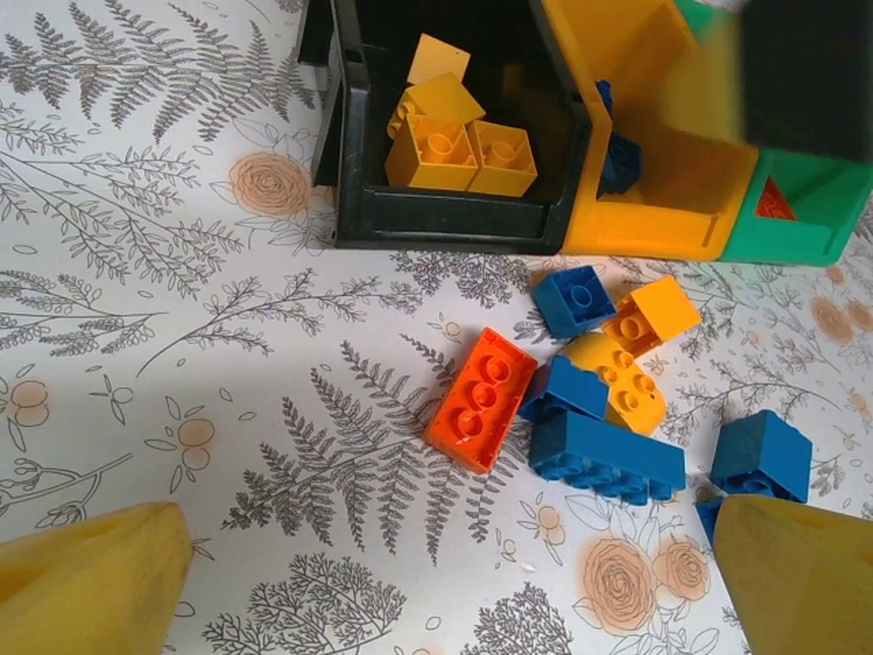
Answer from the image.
Does the TCP fall short of the black bin at (450,225) after 23 centimeters along its heading? no
How far ahead, along the approach direction, is the loose legos at (600,396) from the gripper fingers? about 13.7 centimeters
Do we move right or left to line up with the orange-yellow bin at (655,225)? right
Tell me the sideways distance I'd have to cover to line up with the loose legos at (600,396). 7.1 centimeters right
left or right of the jaws: the green bin at (791,246) right
